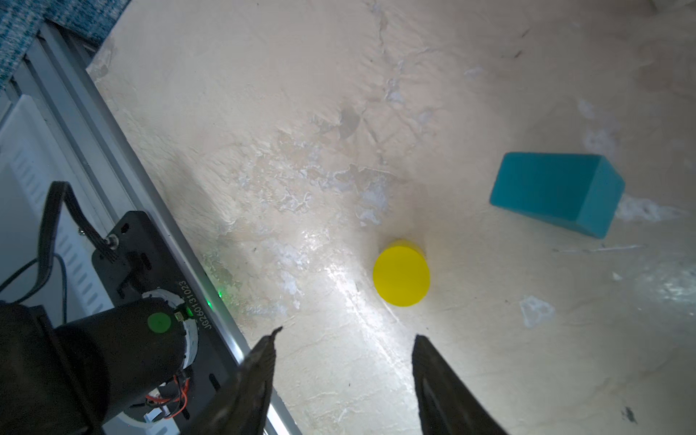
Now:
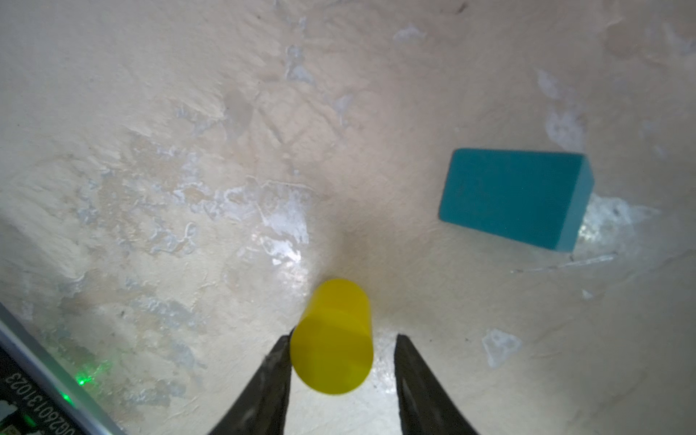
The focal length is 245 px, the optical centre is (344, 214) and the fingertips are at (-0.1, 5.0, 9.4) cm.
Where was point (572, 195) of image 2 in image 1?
[590, 185]
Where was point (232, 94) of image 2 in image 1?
[347, 109]
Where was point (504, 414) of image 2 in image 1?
[535, 370]
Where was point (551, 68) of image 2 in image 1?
[589, 97]
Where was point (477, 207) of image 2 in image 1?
[520, 194]
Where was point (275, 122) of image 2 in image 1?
[374, 128]
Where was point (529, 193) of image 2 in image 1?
[559, 183]
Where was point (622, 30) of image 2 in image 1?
[654, 70]
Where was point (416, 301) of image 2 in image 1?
[466, 265]
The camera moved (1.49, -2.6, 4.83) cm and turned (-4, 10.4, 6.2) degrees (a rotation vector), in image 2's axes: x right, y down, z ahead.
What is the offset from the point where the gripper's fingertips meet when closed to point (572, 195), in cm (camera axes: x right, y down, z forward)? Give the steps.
In image 1: (590, 185)
Lens distortion: small
Without the rotation = (590, 185) rotated by (4, -10.4, -6.2) degrees = (512, 152)
Parallax in x = 512 - 572 = -60 px
Pixels from centre = 512 - 344 = 168 px
Depth = (focal length × move right - pixels from centre × move ahead) / parallax = (245 × 1.49 - 168 × 4.83) / (-60) = (365.05 - 811.44) / (-60) = -446.39 / (-60) = 7.4 cm
Right of the camera = (x - centre x) × depth / focal length = (572 - 344) × 7.4 / 245 = 6.9 cm
Down from the camera = (y - centre y) × depth / focal length = (195 - 214) × 7.4 / 245 = -0.6 cm
Offset = (right, down, depth) - fingertips = (6.9, -0.6, 7.4) - (-0.1, 5.0, 9.4) = (7.0, -5.6, -2.0) cm
Between the fingers? no
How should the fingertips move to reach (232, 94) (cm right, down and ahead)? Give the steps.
In image 1: (347, 109)
Lens distortion: small
Without the rotation = (347, 109) rotated by (4, -10.4, -6.2) degrees = (288, 89)
Parallax in x = 288 - 232 = 56 px
Pixels from centre = 288 - 344 = -56 px
Depth = (focal length × move right - pixels from centre × move ahead) / parallax = (245 × 1.49 - (-56) × 4.83) / 56 = (365.05 - (-270.48)) / 56 = 635.53 / 56 = 11.3 cm
Right of the camera ≈ -5.1 cm
Down from the camera ≈ -5.2 cm
Offset = (right, down, depth) - fingertips = (-5.1, -5.2, 11.3) - (-0.1, 5.0, 9.4) = (-5.0, -10.2, 1.9) cm
Between the fingers? no
